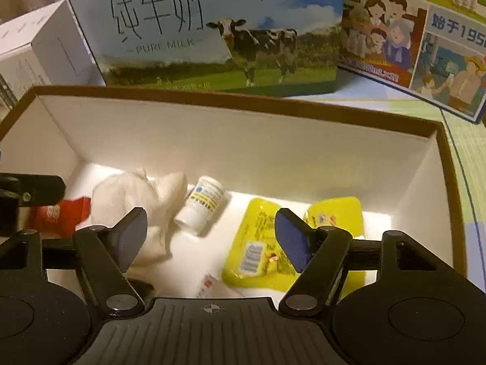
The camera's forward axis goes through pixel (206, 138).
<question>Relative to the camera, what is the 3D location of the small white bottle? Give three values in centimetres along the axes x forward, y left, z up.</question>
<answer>(25.1, 0.6, -5.0)</answer>
